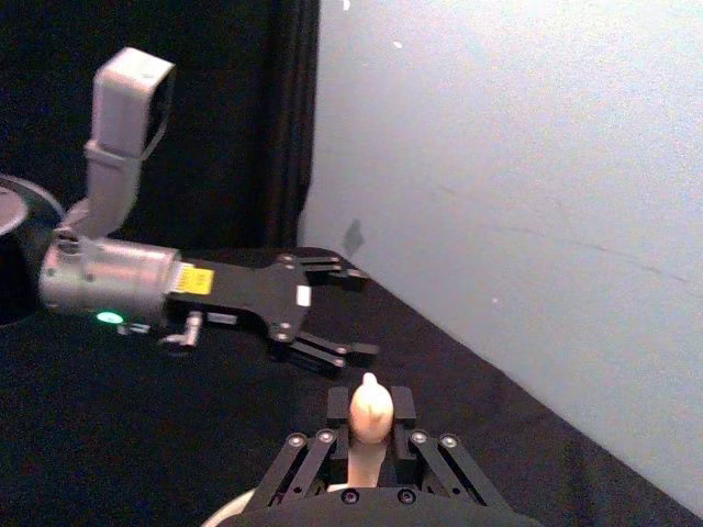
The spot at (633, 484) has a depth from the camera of 36 cm.
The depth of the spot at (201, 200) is 90 cm.
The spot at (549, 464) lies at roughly 38 cm from the camera.
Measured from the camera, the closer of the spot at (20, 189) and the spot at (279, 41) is the spot at (20, 189).
